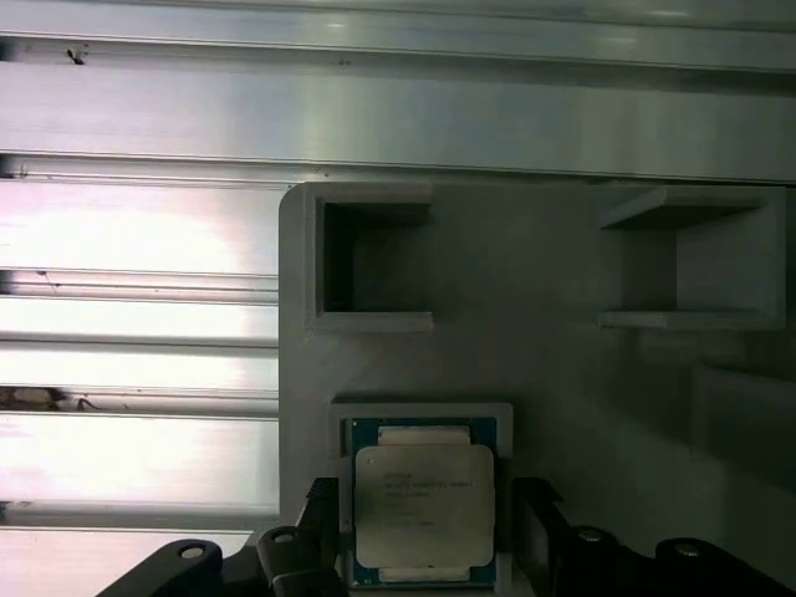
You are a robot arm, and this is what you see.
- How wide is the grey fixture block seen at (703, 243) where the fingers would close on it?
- Best guess: 4.5 centimetres.
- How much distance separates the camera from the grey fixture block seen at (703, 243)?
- 15.2 centimetres from the camera.
